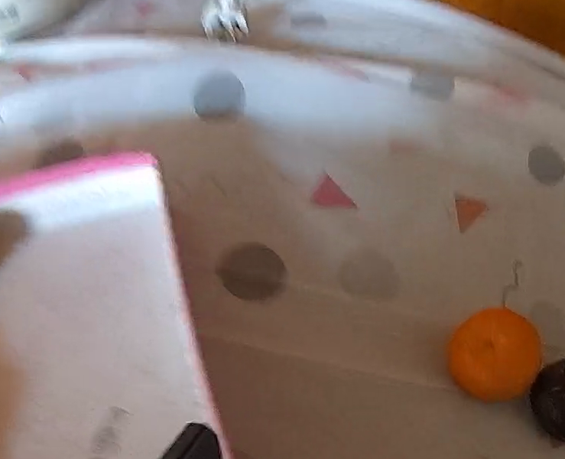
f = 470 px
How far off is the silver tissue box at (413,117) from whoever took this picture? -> not in the image
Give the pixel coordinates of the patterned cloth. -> (414,294)
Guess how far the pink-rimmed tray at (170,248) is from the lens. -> 18.0cm
